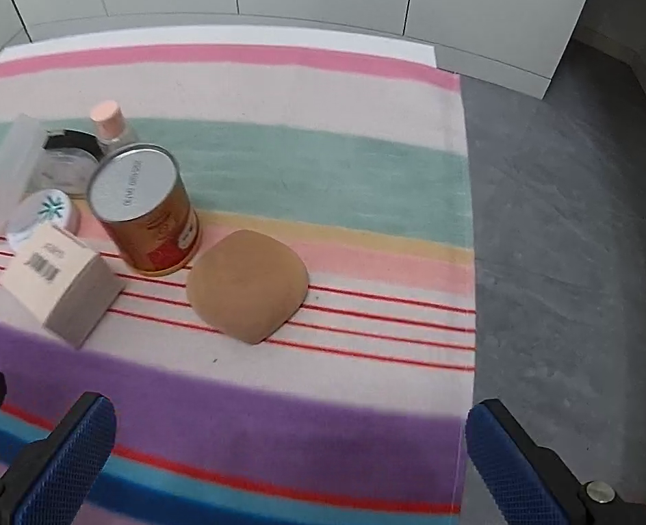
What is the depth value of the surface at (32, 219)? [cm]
24.4

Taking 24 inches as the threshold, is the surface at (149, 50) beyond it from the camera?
Nope

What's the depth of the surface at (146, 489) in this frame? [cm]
18.7

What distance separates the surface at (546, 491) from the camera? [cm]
6.7

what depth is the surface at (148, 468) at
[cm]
19.2

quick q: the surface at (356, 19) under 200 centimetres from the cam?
Yep

